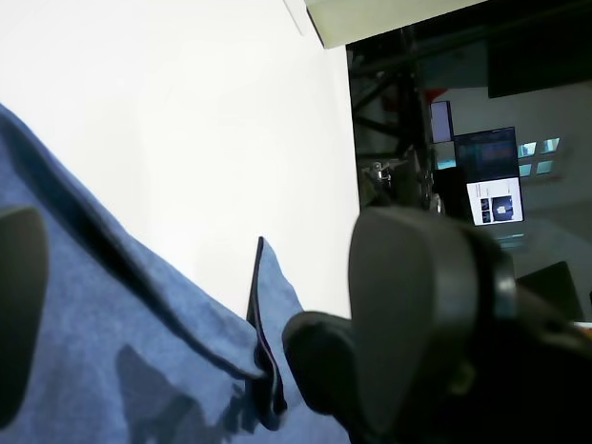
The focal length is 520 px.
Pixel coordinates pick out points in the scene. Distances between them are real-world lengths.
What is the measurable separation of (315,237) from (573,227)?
4.61 meters

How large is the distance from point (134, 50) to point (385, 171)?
814mm

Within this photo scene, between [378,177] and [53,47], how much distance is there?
34.25 inches

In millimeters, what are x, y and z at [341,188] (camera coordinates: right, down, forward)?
(62, -47, 781)

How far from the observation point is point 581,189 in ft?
14.85

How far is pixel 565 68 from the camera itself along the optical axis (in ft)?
4.70

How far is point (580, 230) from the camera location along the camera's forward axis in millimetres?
4653

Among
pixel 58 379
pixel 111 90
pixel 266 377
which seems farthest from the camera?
pixel 266 377

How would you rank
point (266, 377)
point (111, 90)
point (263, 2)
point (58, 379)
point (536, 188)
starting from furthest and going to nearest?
point (536, 188)
point (263, 2)
point (266, 377)
point (111, 90)
point (58, 379)

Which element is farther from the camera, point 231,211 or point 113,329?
point 231,211

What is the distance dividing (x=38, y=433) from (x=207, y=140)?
9.42 inches

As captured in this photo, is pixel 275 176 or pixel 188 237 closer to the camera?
pixel 188 237

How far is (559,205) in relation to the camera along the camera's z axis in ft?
15.08

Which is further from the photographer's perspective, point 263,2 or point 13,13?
point 263,2

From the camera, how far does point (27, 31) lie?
8.53 inches

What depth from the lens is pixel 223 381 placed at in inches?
12.84

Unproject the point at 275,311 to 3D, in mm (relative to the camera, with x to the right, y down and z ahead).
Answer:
(-18, 74, 426)

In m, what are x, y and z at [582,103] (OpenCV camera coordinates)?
(2.081, -0.853, 4.281)

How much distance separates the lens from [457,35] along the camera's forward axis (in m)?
1.20

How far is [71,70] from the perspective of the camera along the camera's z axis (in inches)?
9.45

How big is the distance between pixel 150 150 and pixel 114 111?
0.03m

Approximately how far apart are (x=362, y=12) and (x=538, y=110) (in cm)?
398.6

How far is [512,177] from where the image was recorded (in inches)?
179.80
